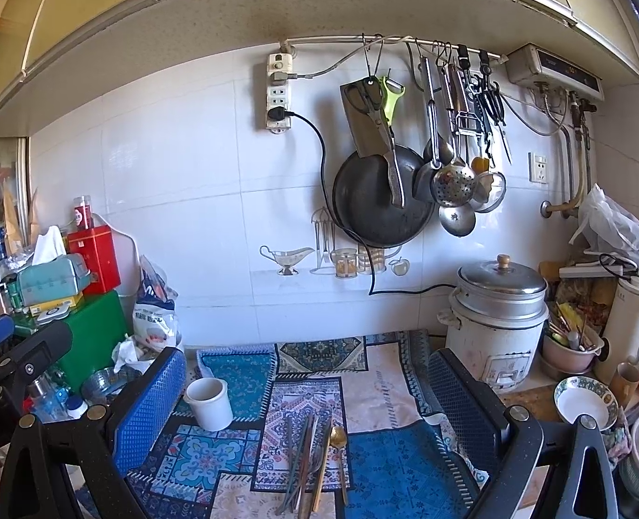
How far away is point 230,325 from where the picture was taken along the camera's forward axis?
0.75m

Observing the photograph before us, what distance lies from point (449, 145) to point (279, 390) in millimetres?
692

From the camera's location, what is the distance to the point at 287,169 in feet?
2.13

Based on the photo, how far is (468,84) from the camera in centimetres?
50.4

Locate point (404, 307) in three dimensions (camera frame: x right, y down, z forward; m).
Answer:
(0.227, 0.127, 0.736)

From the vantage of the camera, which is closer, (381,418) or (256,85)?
(381,418)

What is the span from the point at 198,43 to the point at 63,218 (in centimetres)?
70.4

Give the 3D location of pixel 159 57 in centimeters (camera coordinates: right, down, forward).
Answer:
(-38.1, -50.4, 49.4)

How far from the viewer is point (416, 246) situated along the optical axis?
69.4cm

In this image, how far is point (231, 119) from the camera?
2.023 ft

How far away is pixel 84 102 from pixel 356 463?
46.54 inches

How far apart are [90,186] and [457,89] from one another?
1.02 meters

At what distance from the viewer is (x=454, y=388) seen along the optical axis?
0.281ft

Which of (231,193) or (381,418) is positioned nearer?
(381,418)

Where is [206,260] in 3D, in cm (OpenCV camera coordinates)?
(-29.3, 0.2, 70.7)

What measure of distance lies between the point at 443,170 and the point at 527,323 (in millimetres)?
366

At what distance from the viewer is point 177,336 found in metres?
0.67

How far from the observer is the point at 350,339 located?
2.469 ft

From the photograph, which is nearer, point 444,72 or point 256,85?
point 444,72

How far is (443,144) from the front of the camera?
0.55 meters

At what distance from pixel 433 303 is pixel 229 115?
713 millimetres
